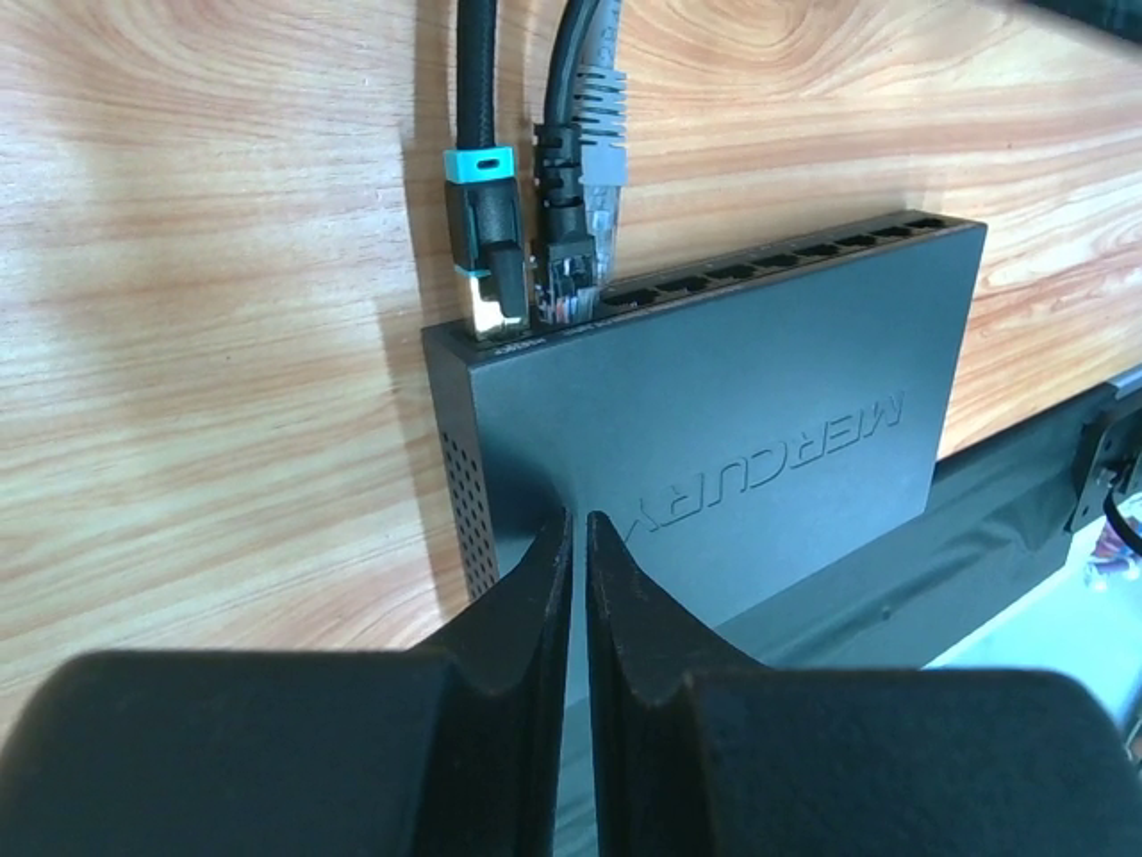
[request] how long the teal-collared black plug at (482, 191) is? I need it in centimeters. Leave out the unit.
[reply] 3.2
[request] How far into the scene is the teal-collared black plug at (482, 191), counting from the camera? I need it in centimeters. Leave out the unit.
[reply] 12.3
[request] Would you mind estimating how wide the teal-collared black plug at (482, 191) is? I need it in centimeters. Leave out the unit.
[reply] 1.3
